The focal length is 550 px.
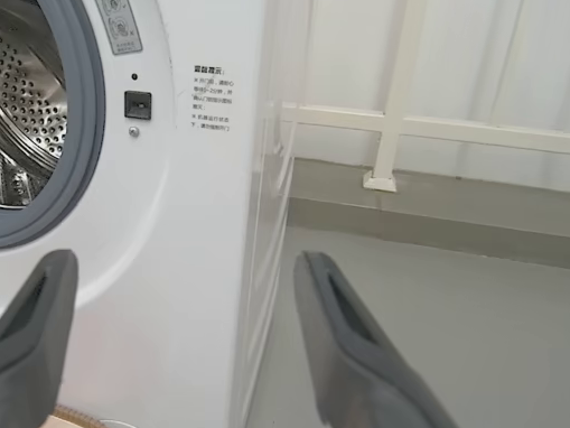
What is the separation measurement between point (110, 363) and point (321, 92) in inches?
41.70

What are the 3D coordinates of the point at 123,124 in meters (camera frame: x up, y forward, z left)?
(0.076, 0.451, 0.137)

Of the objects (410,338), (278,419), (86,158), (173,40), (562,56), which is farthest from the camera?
(562,56)

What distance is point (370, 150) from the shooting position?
1.520 metres

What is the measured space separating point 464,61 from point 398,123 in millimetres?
209

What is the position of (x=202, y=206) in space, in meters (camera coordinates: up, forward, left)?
(0.006, 0.452, 0.069)

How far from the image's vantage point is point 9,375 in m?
0.072

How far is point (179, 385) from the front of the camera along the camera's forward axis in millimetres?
536

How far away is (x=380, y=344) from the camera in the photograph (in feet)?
0.293

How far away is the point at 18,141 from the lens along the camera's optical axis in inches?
34.88

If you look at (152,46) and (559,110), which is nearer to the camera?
(152,46)

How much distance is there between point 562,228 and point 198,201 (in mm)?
1115

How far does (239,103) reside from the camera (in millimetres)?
414

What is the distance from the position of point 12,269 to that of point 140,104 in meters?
0.235

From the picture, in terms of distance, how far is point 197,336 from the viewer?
0.507 m

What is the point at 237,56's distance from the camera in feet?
1.315

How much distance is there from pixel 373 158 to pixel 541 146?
37.3 cm

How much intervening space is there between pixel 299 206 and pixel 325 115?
0.842 ft

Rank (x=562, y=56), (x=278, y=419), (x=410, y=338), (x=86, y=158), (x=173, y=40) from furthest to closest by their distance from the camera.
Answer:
1. (x=562, y=56)
2. (x=410, y=338)
3. (x=278, y=419)
4. (x=86, y=158)
5. (x=173, y=40)

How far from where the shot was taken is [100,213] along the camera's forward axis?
488mm

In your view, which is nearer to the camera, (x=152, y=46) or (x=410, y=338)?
(x=152, y=46)

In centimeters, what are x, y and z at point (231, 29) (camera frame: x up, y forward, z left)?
(13.1, 39.4, 3.9)
